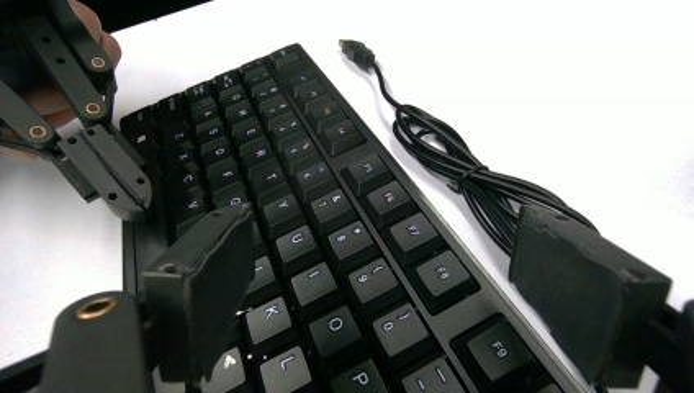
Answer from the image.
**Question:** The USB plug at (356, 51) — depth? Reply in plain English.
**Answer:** Looks like 240 millimetres.

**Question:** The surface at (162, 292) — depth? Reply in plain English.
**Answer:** Looks like 64 millimetres.

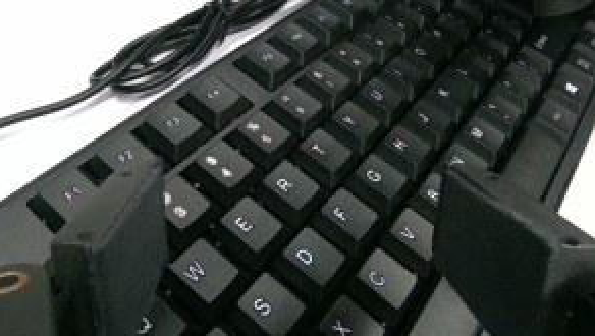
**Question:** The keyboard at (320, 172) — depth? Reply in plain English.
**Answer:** Looks like 142 millimetres.

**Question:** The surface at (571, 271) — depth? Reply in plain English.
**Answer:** Looks like 69 millimetres.

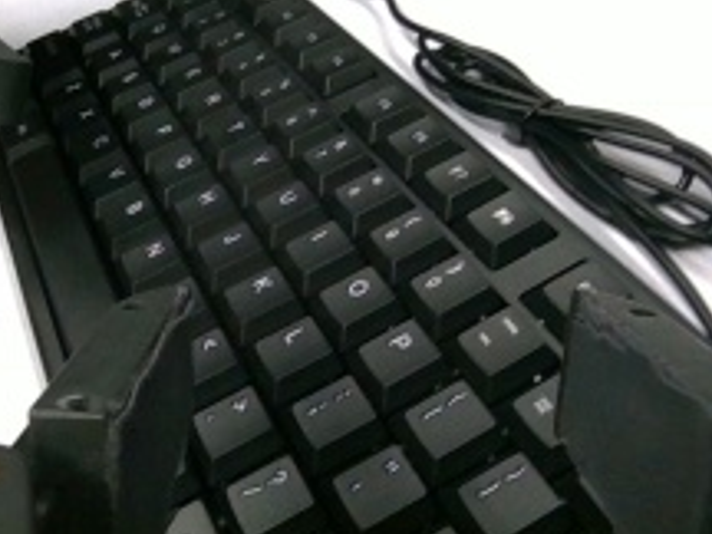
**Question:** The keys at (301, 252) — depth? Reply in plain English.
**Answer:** Looks like 176 millimetres.

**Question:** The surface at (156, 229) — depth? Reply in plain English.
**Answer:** Looks like 191 millimetres.

